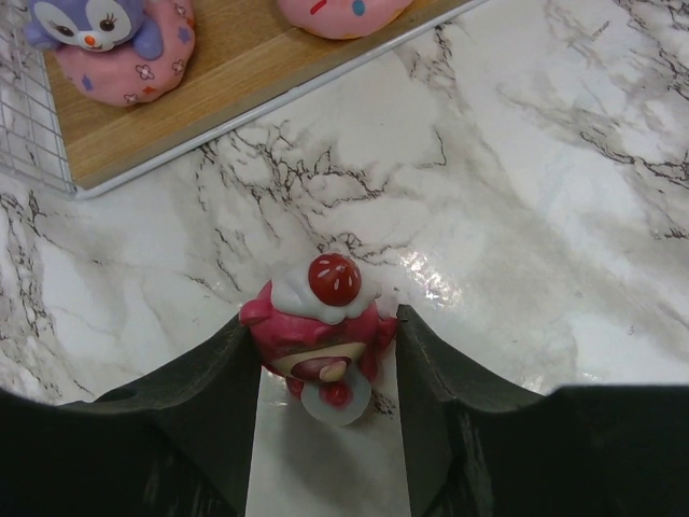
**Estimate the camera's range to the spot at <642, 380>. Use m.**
Close to 0.138 m.

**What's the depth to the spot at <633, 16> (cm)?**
Maybe 16.1 cm.

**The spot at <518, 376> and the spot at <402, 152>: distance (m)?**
They're about 0.094 m apart.

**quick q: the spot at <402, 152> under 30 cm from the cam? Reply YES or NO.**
YES

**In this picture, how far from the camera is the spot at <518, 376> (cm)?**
14.5 cm, roughly.

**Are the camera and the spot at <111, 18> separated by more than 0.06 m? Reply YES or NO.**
YES

